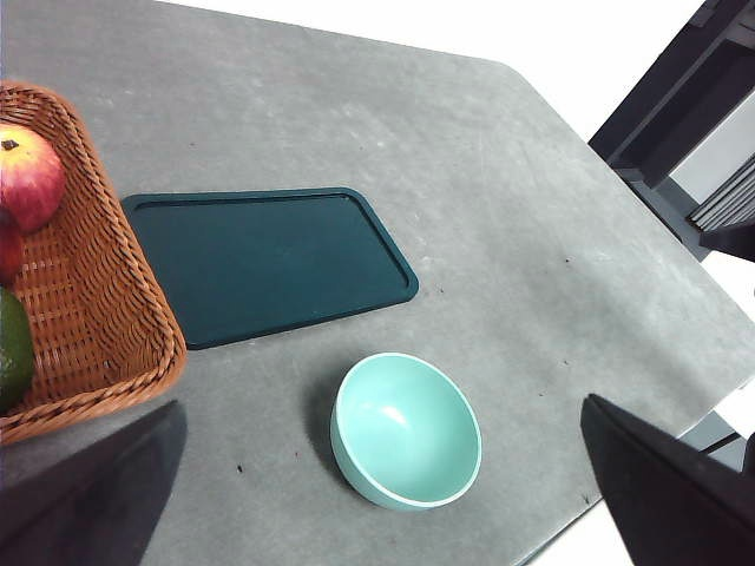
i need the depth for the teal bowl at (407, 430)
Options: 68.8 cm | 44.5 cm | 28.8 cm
44.5 cm
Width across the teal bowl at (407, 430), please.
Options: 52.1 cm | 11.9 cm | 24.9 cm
11.9 cm
